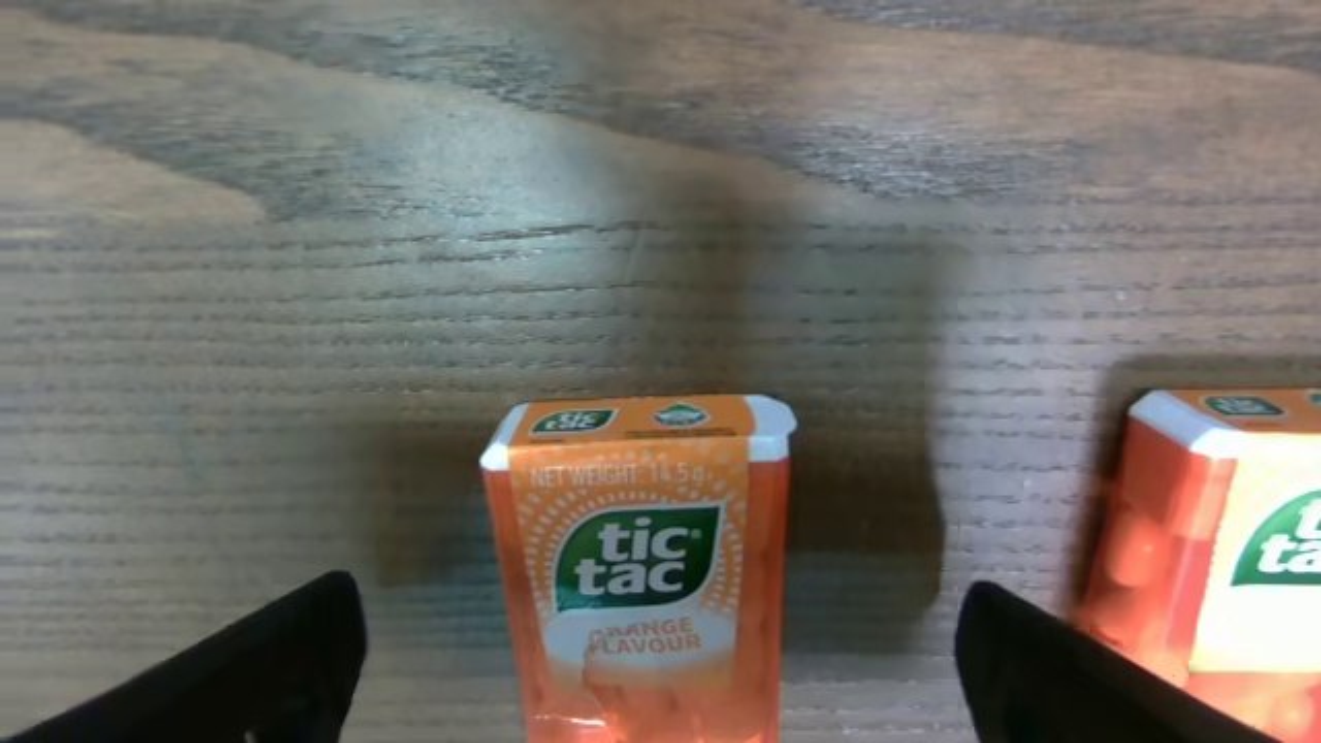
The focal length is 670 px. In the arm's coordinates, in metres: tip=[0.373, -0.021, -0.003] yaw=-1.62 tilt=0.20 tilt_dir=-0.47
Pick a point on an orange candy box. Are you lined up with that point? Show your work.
Orange candy box: at (642, 558)
Going straight down, the gripper lands at: (647, 620)
Gap right in the picture ≈ -0.001 m
Gap up in the picture ≈ 0.015 m
Picture right, in the arm's axes = (cos(yaw), sin(yaw)) = (cos(-1.62), sin(-1.62)) = (-0.049, -0.999)
Picture up, in the arm's axes = (-sin(yaw), cos(yaw)) = (0.999, -0.049)
Move = gap right × picture right + gap up × picture up = -0.001 × (-0.049, -0.999) + 0.015 × (0.999, -0.049) = (0.015, 0.000) m
New position = tip + move = (0.373, -0.021) + (0.015, 0.000) = (0.388, -0.021) m
Length of the move = √(0.015² + 0.000²) = 0.015 m
Lined up (within 0.02 m)? 0.015 < 0.02, so yes
